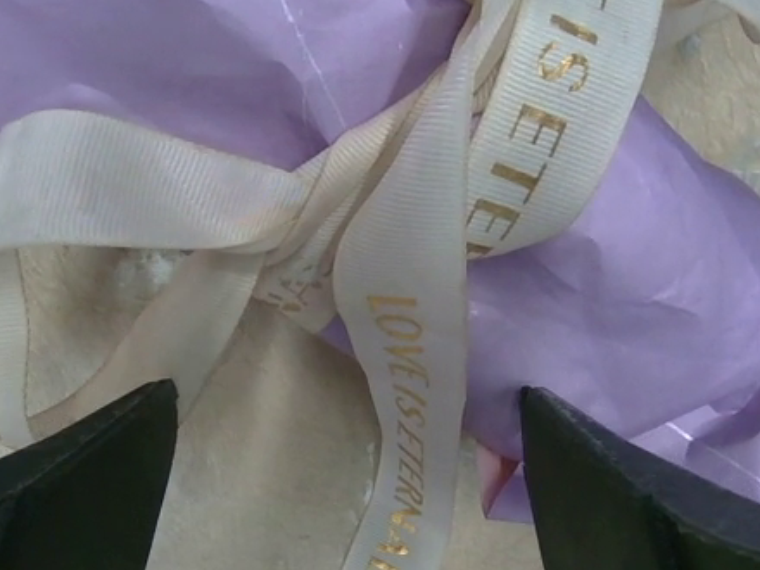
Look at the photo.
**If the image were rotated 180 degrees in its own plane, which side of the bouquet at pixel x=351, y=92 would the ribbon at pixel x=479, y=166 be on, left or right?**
left

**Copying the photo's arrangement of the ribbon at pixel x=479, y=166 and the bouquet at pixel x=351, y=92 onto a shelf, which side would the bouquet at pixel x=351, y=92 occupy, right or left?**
left

